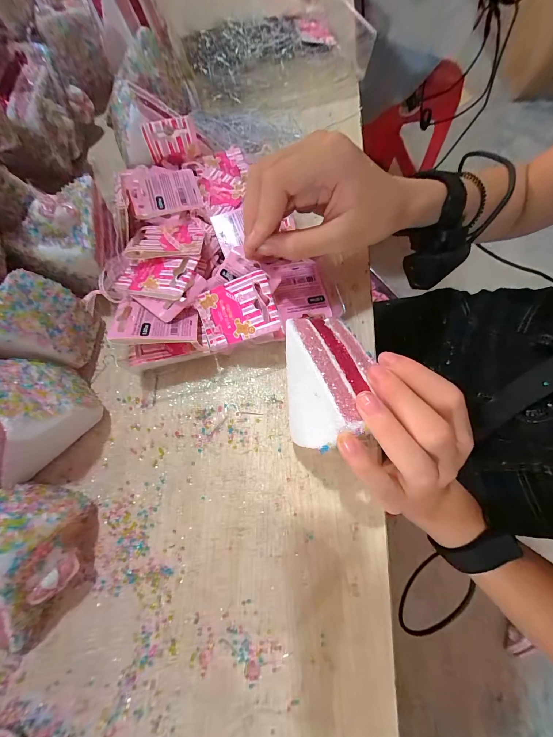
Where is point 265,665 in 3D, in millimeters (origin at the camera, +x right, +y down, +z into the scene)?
(-7, 183, 180)

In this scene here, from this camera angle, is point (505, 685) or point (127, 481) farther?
point (505, 685)

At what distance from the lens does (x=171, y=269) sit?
0.222m

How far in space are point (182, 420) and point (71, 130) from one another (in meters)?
0.291

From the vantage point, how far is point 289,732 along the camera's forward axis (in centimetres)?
17.1

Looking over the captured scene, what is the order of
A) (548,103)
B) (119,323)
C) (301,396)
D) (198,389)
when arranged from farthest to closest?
(548,103), (198,389), (119,323), (301,396)

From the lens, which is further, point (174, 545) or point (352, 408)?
point (174, 545)

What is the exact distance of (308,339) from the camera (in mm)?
188

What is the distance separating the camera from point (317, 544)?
20.2 centimetres

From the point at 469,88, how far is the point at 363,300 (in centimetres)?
88.9

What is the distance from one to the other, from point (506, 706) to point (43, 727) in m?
1.126

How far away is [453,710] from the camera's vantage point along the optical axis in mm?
724

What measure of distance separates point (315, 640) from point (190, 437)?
15.5 cm

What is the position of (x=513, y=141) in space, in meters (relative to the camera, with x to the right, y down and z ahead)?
(1.155, -1.103, 1.420)

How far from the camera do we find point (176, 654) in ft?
0.594

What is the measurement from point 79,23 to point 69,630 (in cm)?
51.2

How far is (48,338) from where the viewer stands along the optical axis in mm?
204

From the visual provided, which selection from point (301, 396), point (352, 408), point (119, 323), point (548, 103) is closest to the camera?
point (352, 408)

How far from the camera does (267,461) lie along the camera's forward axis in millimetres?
219

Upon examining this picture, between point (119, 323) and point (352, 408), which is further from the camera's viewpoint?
point (119, 323)

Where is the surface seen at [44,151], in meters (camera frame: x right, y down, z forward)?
(-0.204, -0.191, 0.256)

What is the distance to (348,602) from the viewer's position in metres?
0.192

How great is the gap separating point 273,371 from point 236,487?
0.092 metres
